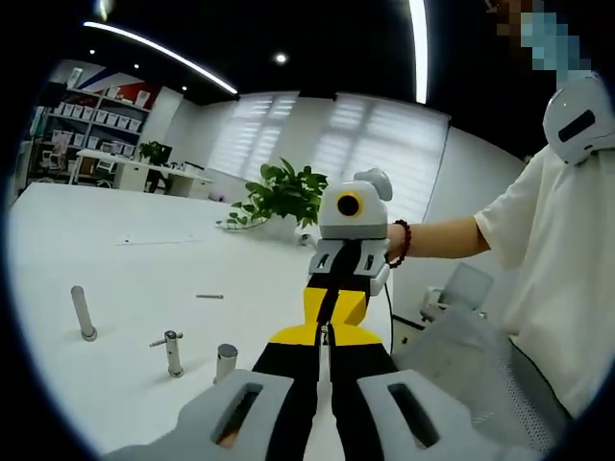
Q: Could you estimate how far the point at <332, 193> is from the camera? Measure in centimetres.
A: Roughly 20.8 centimetres
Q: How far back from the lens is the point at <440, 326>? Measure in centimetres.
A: Roughly 28.4 centimetres
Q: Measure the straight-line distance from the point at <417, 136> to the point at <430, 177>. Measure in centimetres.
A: Roughly 57.4 centimetres
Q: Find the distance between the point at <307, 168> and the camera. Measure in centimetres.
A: Roughly 90.7 centimetres
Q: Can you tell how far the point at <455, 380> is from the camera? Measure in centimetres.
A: Roughly 17.8 centimetres
